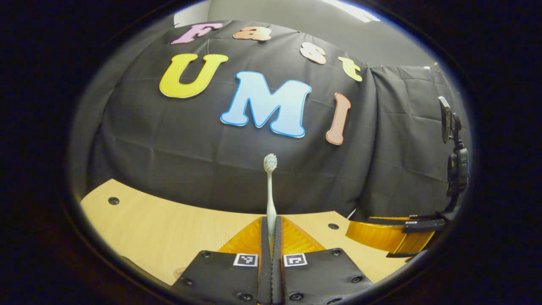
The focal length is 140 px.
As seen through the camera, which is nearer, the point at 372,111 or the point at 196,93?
the point at 196,93

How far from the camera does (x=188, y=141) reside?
0.539 m

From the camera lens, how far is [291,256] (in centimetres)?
6.1

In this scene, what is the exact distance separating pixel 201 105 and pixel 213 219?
57.4 cm

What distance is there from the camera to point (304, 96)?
683 mm

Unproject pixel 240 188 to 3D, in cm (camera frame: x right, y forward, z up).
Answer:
(-15.4, 63.4, -17.5)

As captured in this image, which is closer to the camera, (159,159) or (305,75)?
(159,159)

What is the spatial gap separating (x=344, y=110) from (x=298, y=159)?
484mm

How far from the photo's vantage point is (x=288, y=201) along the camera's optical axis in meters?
0.729

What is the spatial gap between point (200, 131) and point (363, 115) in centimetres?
101.4

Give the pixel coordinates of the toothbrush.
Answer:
(269,186)

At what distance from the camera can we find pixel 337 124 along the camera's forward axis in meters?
0.738

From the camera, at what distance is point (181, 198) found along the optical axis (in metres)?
0.538

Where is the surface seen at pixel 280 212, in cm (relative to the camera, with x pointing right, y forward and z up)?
(5.3, 72.0, -36.7)

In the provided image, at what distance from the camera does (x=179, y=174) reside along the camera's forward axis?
53.2cm

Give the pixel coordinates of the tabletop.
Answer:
[169,237]

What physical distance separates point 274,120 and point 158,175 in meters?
0.670

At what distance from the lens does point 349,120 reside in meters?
0.772

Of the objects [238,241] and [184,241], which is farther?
[184,241]
